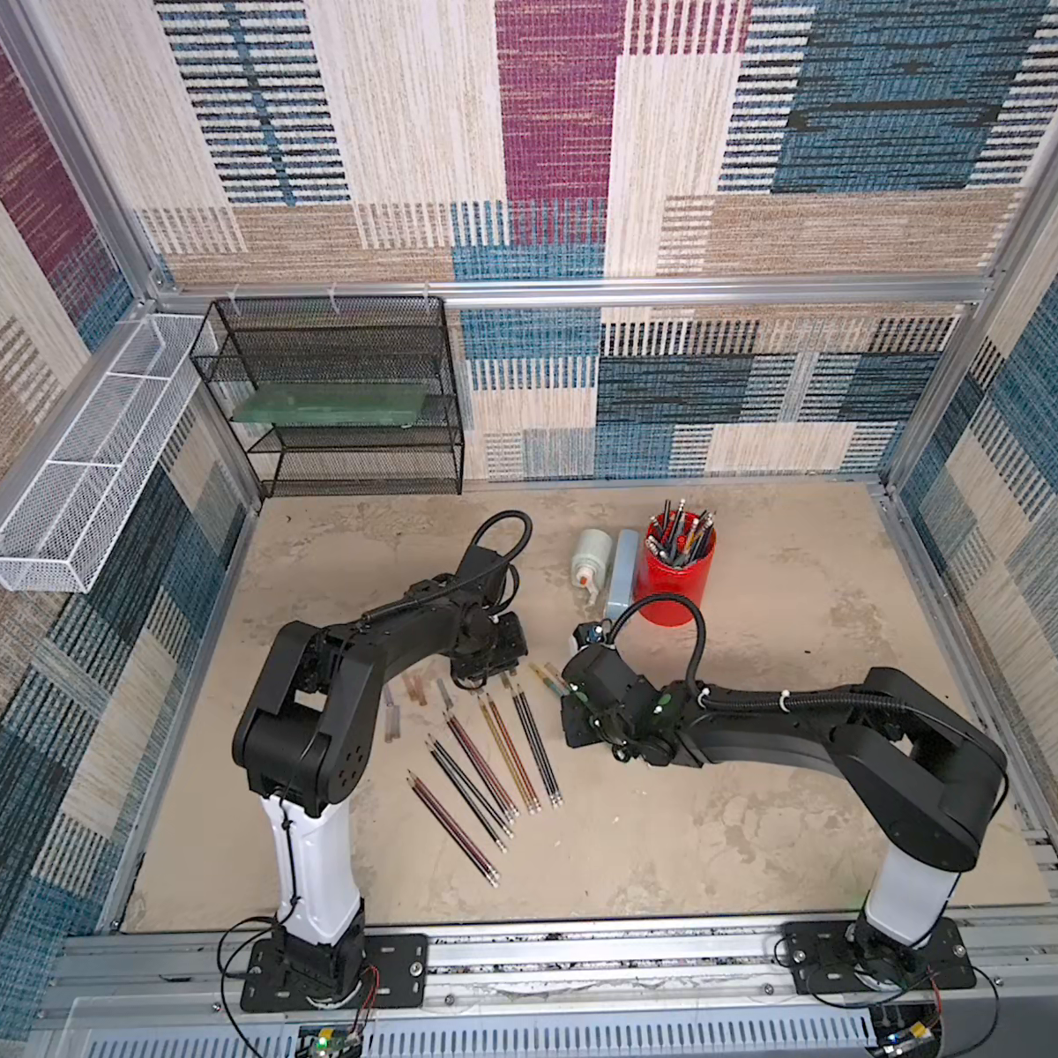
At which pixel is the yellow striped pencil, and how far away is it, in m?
(484, 706), 0.956 m
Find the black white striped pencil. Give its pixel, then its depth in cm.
(440, 762), 90.1 cm
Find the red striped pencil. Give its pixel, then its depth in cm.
(430, 795), 87.2 cm
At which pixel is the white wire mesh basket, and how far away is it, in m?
(63, 537), 0.713 m
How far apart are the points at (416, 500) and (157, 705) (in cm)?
52.0
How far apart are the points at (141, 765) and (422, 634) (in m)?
0.560
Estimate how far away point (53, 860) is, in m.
0.765
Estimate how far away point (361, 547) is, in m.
1.160
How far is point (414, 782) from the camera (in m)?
0.885
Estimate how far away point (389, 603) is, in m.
0.637
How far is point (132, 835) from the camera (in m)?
0.902
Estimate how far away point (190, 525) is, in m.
1.066
